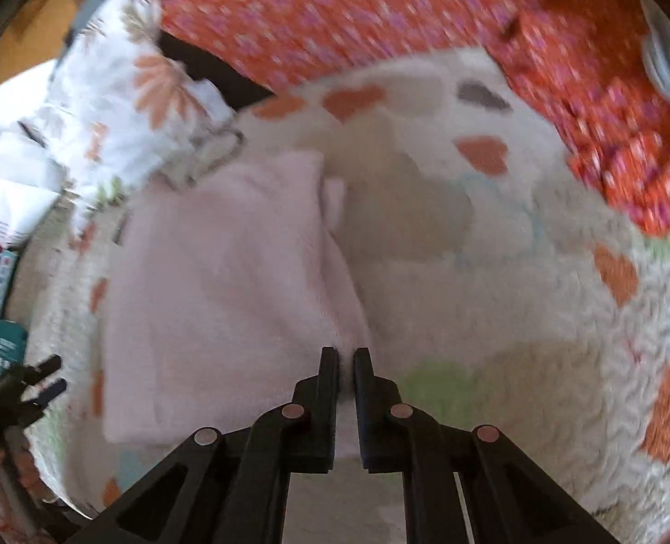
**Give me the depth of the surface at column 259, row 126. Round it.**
Approx. 34 centimetres.

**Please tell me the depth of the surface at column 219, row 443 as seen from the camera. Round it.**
Approx. 6 centimetres.

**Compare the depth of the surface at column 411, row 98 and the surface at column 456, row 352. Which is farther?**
The surface at column 411, row 98.

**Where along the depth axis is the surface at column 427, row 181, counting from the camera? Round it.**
Approx. 23 centimetres.

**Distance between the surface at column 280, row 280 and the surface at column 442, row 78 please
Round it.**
Approx. 35 centimetres.

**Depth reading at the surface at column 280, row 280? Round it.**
Approx. 15 centimetres.

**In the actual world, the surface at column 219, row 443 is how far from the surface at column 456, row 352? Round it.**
Approx. 15 centimetres.

